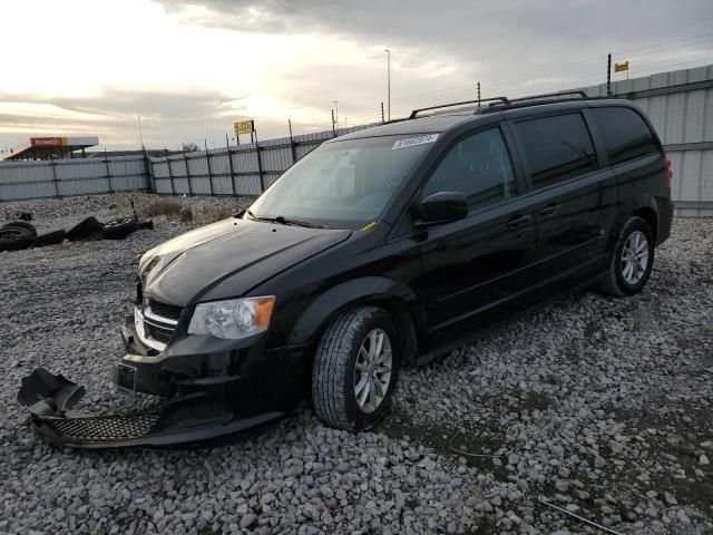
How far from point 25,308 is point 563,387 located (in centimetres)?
641

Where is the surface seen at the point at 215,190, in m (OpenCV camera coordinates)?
(-7.09, -3.89, 26.55)

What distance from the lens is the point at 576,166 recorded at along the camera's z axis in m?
4.35

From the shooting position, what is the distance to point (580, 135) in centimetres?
449

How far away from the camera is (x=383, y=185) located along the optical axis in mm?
3447

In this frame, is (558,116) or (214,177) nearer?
(558,116)

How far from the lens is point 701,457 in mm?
2760

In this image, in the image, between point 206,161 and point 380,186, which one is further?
point 206,161

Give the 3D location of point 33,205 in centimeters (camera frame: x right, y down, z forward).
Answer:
(-1678, -322, 2747)

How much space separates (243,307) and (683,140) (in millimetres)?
9831

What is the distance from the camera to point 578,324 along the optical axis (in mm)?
4547

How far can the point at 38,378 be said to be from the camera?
348cm

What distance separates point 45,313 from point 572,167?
600 cm

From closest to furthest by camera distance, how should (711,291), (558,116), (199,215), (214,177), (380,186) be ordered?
(380,186) < (558,116) < (711,291) < (199,215) < (214,177)

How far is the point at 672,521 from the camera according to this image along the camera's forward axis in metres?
2.33

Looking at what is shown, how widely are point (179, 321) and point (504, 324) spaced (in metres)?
2.29

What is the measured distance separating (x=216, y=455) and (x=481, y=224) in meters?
2.20

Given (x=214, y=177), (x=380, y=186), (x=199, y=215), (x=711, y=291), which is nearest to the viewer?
(x=380, y=186)

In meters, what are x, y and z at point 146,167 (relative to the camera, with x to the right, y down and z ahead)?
(-14.11, -6.70, 35.47)

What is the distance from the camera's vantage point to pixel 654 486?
8.40 feet

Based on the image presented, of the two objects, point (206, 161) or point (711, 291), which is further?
point (206, 161)

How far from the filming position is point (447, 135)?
11.7ft

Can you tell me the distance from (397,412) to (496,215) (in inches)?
59.1
